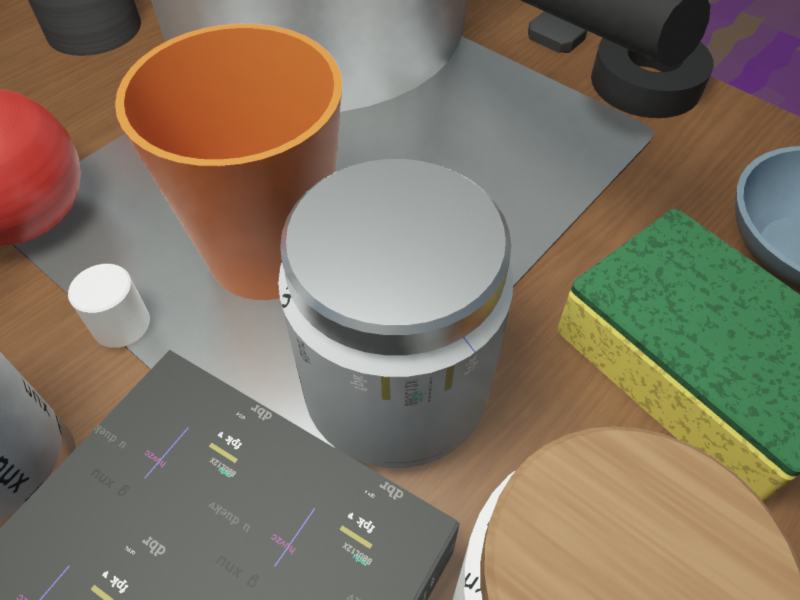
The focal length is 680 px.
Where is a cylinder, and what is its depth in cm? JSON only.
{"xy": [109, 305], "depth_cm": 27.7}
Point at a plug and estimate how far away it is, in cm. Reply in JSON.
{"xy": [555, 33], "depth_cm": 42.6}
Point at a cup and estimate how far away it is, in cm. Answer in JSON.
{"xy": [229, 118], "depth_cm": 30.4}
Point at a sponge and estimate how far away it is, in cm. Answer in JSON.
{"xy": [698, 345], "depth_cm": 26.0}
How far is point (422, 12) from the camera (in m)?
0.37
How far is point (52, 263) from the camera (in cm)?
32.7
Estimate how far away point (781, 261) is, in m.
0.29
